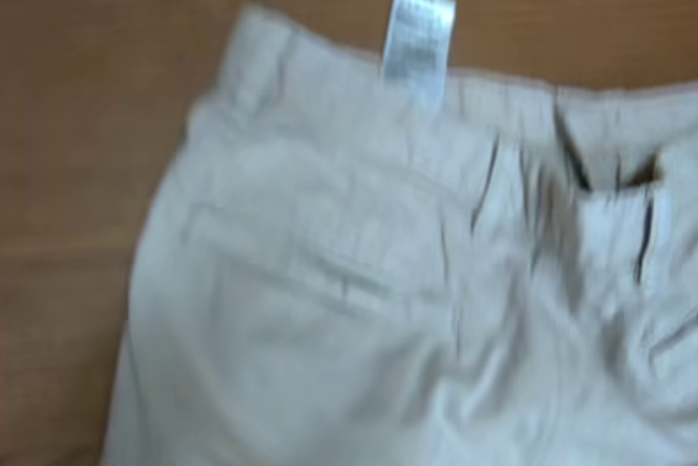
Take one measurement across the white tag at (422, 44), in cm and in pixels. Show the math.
Real size ~ 3.6 cm
Edge pixels: (387, 40), (448, 48)
Size in pixels = sqrt((448 - 387)**2 + (48 - 40)**2) = 62 px
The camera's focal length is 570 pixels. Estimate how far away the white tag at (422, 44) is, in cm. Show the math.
Depth = focal length * real size / size in pixels = 570 * 3.6 / 62 = 33.1 cm
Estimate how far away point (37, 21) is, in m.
0.278
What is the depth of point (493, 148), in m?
0.331
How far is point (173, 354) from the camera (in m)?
0.276
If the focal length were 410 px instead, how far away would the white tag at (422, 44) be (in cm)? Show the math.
Depth = focal length * real size / size in pixels = 410 * 3.6 / 62 = 23.8 cm
